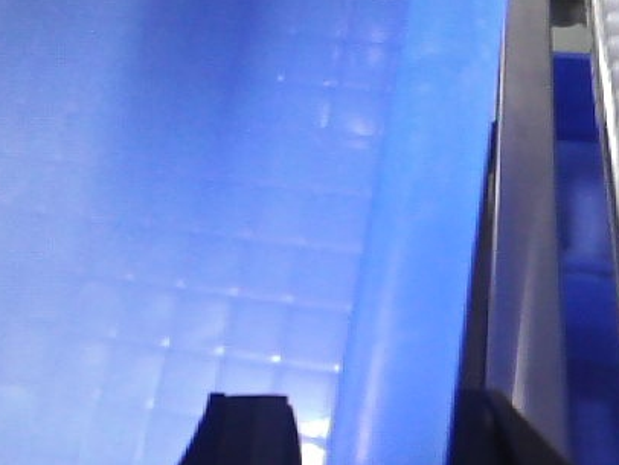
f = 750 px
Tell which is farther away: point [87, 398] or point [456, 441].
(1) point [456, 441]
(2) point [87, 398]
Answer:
(2) point [87, 398]
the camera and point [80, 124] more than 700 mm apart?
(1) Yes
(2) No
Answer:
(2) No
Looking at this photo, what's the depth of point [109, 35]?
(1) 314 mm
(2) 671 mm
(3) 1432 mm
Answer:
(1) 314 mm
